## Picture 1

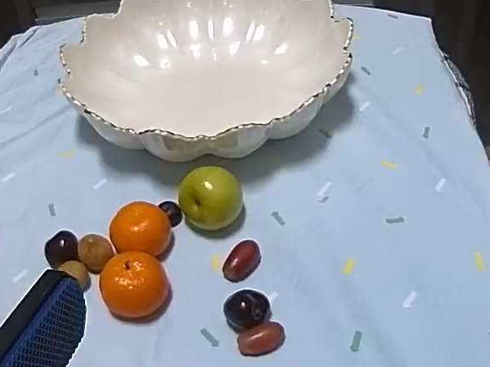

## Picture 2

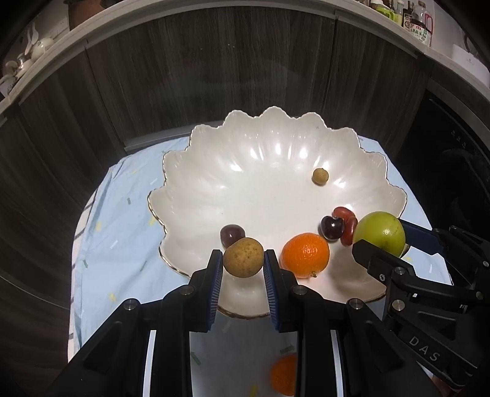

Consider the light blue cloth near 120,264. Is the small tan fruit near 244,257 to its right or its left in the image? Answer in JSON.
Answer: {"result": "right"}
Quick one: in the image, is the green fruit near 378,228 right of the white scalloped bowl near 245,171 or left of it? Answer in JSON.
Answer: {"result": "right"}
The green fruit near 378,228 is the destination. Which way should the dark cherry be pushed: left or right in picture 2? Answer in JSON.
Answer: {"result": "right"}
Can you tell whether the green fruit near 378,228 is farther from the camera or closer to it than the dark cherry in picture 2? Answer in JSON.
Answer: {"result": "closer"}
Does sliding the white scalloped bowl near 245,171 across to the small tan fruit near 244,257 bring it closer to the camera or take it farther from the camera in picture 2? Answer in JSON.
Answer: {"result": "closer"}
